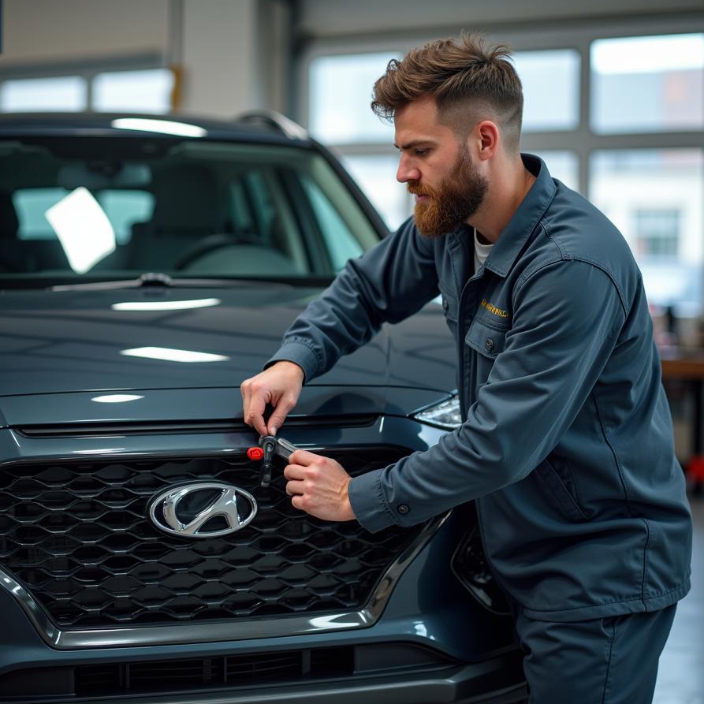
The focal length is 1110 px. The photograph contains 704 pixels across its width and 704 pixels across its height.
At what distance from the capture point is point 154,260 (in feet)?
9.97

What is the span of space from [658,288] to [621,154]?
1.01 metres

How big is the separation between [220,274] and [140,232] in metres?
0.36

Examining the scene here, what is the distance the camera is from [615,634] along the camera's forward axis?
1.88m

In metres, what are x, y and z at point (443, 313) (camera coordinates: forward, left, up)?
(2.43, -0.20, 0.08)

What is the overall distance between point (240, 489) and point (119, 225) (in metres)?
1.41

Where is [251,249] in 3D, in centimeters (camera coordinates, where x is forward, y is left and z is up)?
(316, 29, 29)

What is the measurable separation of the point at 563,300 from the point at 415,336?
0.63 metres

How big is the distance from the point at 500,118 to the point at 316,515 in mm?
743

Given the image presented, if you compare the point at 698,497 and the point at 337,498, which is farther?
the point at 698,497

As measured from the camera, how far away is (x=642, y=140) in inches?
309

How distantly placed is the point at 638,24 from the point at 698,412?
9.09ft

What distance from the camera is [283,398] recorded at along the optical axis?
1.93 metres

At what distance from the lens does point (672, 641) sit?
12.1 feet

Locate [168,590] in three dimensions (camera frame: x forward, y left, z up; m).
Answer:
(1.86, 0.31, -0.40)

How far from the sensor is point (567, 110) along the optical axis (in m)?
8.12

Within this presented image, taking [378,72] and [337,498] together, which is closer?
[337,498]

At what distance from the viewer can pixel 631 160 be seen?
26.3ft

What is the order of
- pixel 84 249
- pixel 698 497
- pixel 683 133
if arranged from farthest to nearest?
pixel 683 133, pixel 698 497, pixel 84 249

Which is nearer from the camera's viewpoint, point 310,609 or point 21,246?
point 310,609

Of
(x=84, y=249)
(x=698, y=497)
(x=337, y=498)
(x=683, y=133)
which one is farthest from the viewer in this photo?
(x=683, y=133)

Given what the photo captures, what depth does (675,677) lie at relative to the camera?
3306 mm

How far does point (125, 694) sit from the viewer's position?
180cm
